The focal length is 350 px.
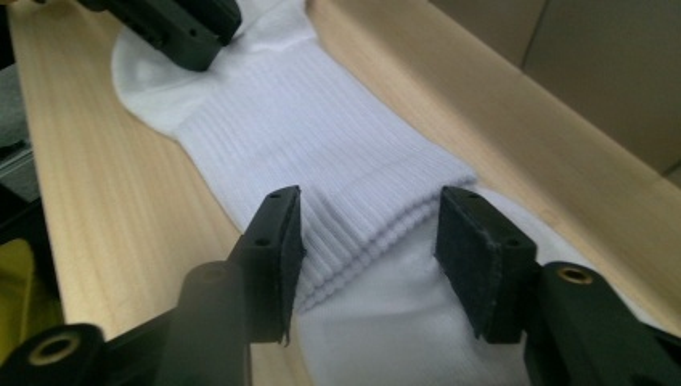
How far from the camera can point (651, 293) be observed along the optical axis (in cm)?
9.7

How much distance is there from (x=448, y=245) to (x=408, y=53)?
0.320 feet

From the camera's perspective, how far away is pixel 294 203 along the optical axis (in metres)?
0.088

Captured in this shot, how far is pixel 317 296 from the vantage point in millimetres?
90

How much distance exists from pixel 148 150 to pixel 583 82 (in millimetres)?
165

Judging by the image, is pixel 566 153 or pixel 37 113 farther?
pixel 37 113

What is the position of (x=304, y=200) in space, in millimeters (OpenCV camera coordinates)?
(-11, 2, 104)

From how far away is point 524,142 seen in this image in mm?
124

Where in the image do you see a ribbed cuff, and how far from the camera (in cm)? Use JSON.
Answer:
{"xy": [354, 184], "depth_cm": 10.1}

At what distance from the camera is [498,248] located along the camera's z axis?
0.065 m

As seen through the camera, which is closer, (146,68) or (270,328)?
(270,328)

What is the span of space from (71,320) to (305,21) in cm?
15.2

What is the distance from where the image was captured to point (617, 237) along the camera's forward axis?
10.5 centimetres

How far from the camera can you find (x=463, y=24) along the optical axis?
0.487ft

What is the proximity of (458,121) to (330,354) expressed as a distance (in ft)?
0.307

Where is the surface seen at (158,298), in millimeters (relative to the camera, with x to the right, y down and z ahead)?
(-61, 36, 117)

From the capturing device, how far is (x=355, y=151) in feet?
0.374

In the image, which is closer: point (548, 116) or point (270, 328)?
point (270, 328)
